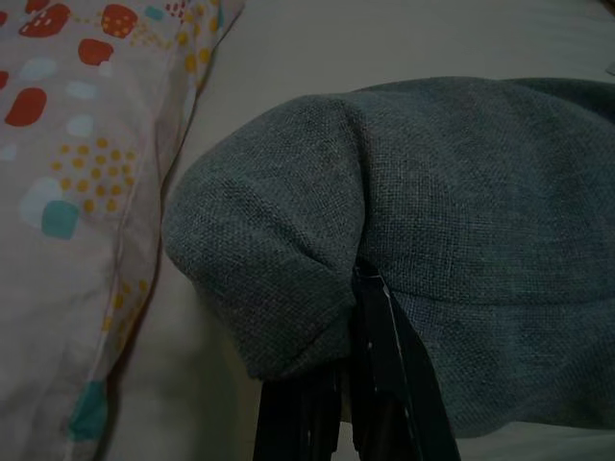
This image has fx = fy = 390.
**Question:** Point (588, 232) and point (316, 163): which is further from the camera?
**Answer:** point (588, 232)

**Question:** Point (553, 233) and point (221, 421): which is further from the camera?
**Answer:** point (221, 421)

**Question:** Point (561, 219) and point (268, 444): which is further from the camera?
**Answer:** point (561, 219)

**Question:** Judging from the image, how far is point (588, 232) from point (316, 163)? Give it in cm.
**Answer:** roughly 8.5 cm

